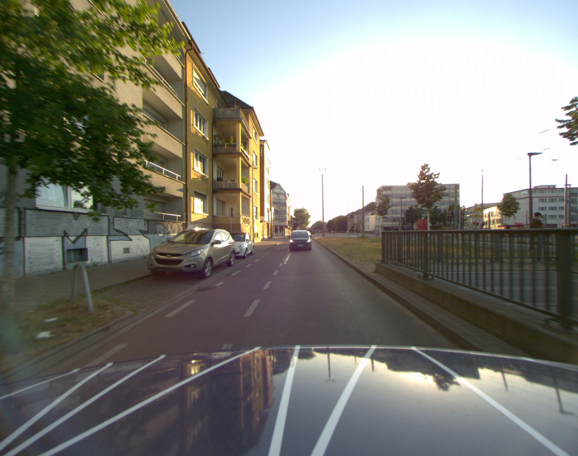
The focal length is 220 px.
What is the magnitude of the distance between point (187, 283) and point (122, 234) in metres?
5.61

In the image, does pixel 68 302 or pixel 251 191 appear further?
pixel 251 191

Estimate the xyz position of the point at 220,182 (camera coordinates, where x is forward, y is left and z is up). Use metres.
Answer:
(21.61, 6.33, 4.24)

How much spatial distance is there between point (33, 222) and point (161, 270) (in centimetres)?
433

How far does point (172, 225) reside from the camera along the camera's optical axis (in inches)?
585

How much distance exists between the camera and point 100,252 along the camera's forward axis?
953 cm

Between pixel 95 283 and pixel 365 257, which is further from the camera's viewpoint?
pixel 365 257

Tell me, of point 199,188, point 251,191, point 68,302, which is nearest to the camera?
point 68,302

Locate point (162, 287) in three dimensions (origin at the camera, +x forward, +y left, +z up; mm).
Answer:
(6919, 3801, -1790)

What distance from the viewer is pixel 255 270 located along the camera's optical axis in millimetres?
9869

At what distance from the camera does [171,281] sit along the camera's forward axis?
301 inches

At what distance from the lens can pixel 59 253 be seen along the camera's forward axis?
8.01 m

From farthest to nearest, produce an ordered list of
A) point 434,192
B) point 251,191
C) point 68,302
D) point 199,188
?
point 251,191 > point 199,188 > point 434,192 > point 68,302

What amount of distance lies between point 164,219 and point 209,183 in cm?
598

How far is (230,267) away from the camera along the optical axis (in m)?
10.0

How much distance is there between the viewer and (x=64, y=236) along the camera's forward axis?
8.10 meters

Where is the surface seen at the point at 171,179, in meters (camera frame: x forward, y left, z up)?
(16.11, 8.06, 3.37)

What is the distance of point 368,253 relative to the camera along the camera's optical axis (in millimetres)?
13819

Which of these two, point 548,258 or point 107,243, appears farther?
point 107,243

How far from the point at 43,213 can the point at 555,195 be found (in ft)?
389

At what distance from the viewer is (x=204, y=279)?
7376 millimetres

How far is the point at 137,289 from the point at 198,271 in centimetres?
166

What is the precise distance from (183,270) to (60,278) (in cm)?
375
